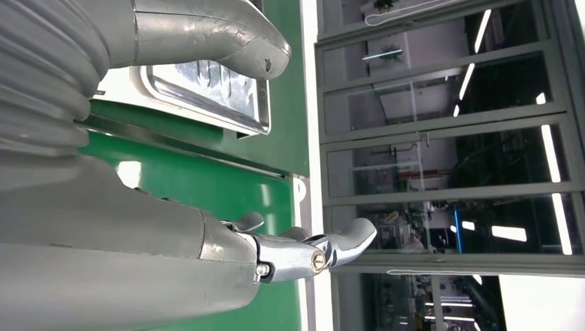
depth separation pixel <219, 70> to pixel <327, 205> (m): 2.99
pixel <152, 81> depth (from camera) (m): 0.26
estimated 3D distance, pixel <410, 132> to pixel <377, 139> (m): 0.34
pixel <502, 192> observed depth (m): 2.58
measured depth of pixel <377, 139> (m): 3.15
